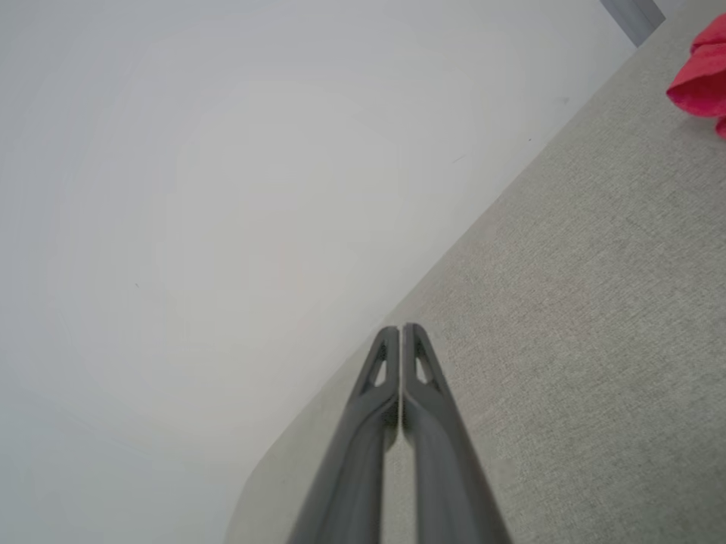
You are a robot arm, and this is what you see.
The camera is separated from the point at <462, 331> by 11.7 inches.
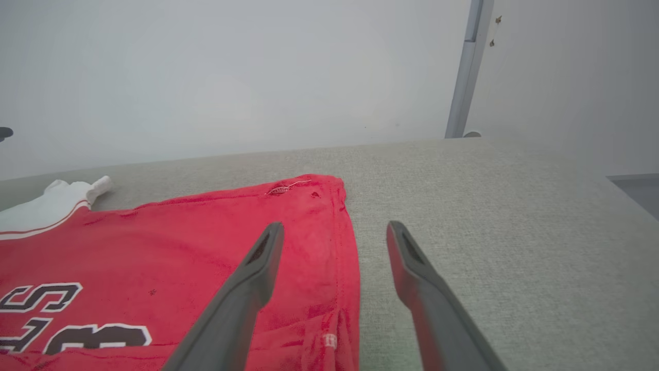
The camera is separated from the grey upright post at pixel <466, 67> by 18.0 inches.
